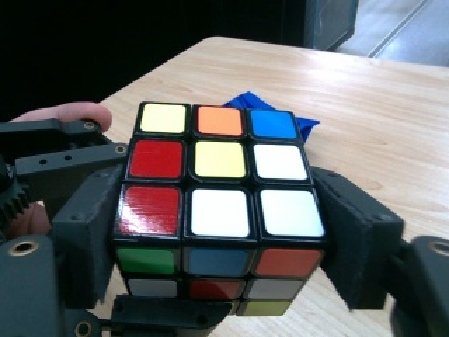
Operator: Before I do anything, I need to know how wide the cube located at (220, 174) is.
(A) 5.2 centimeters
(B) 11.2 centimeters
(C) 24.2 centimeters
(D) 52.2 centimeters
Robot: A
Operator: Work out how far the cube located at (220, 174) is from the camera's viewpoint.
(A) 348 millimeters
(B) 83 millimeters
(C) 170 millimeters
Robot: B
